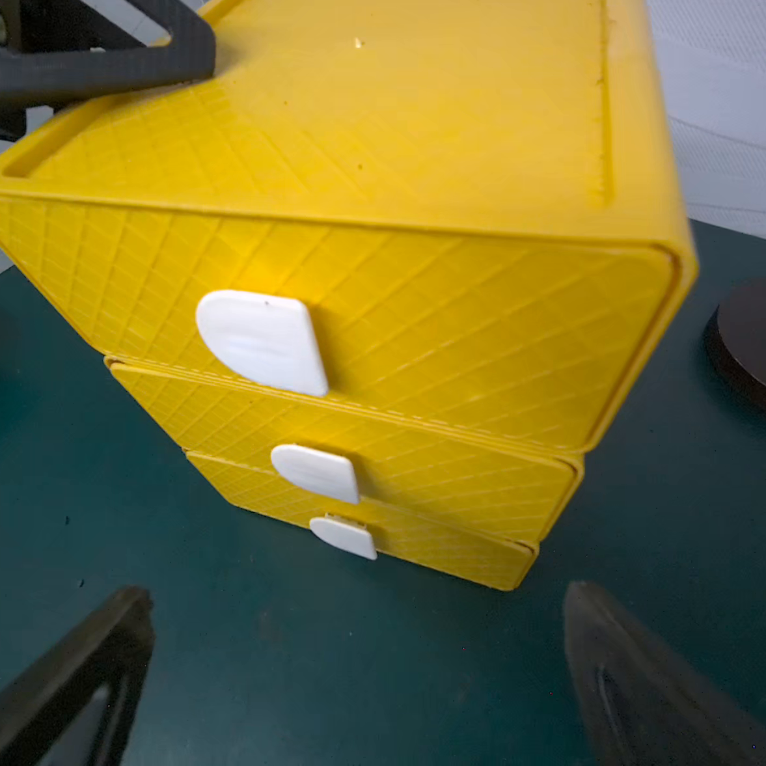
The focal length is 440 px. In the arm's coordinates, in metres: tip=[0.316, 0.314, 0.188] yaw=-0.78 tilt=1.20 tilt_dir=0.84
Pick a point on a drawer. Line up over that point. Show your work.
Drawer: pixel (479, 558)
Spot straight below the gripper: (395, 720)
Offset right in the picture ≈ 0.049 m
Offset up in the picture ≈ 0.057 m
Picture right, in the arm's axes = (cos(yaw), sin(yaw)) = (cos(-0.78), sin(-0.78)) = (0.711, -0.703)
Picture up, in the arm's axes = (-sin(yaw), cos(yaw)) = (0.703, 0.711)
Move = offset right × picture right + offset up × picture up = 0.049 × (0.711, -0.703) + 0.057 × (0.703, 0.711) = (0.075, 0.006) m
Goal = tip + move = (0.316, 0.314) + (0.075, 0.006) = (0.391, 0.320) m
Distance to move = √(0.075² + 0.006²) = 0.075 m
Lined up to begin with (within 0.02 m)? 0.075 ≥ 0.02, so no
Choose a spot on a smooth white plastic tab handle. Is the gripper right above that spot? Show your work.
Smooth white plastic tab handle: pixel (258, 336)
Spot straight below the gripper: (395, 720)
Offset right in the picture ≈ -0.027 m
Offset up in the picture ≈ 0.066 m
Picture right, in the arm's axes = (cos(yaw), sin(yaw)) = (cos(-0.78), sin(-0.78)) = (0.711, -0.703)
Picture up, in the arm's axes = (-sin(yaw), cos(yaw)) = (0.703, 0.711)
Move = offset right × picture right + offset up × picture up = -0.027 × (0.711, -0.703) + 0.066 × (0.703, 0.711) = (0.027, 0.066) m
Goal = tip + move = (0.316, 0.314) + (0.027, 0.066) = (0.343, 0.380) m
Distance to move = √(0.027² + 0.066²) = 0.071 m
Lined up (within 0.02 m)? 0.071 ≥ 0.02, so no
